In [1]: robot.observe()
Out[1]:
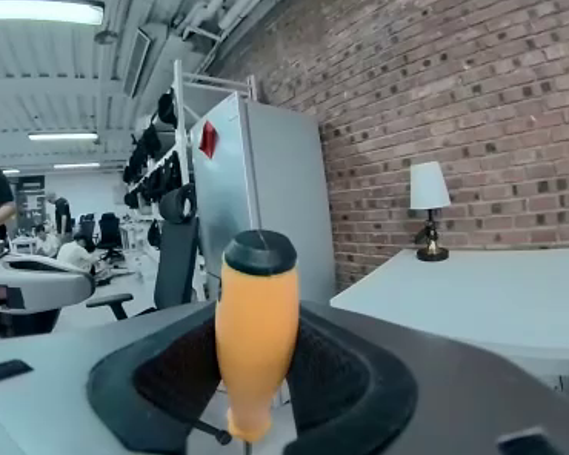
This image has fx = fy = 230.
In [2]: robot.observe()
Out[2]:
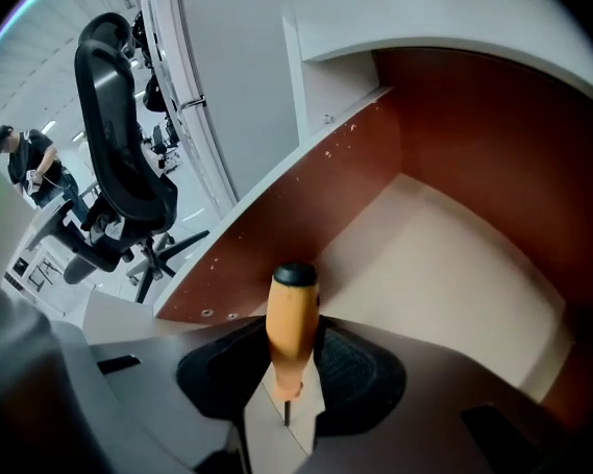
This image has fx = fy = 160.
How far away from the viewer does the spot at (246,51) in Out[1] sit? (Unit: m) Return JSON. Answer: {"answer_m": 1.66}
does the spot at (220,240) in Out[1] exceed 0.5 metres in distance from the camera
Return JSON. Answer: {"answer": true}
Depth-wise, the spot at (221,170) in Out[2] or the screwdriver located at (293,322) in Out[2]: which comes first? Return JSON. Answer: {"answer": "screwdriver located at (293,322) in Out[2]"}
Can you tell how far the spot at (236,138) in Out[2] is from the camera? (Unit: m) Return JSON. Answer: {"answer_m": 0.39}
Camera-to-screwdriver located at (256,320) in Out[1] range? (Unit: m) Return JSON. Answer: {"answer_m": 0.08}
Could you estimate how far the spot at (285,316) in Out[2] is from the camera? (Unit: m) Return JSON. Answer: {"answer_m": 0.07}
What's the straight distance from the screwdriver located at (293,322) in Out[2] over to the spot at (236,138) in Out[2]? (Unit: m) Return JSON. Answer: {"answer_m": 0.49}
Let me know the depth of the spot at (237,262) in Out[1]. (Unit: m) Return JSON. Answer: {"answer_m": 0.08}
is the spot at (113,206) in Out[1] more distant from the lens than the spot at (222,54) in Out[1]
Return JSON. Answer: {"answer": true}
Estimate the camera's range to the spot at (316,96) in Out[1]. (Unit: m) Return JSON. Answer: {"answer_m": 1.29}
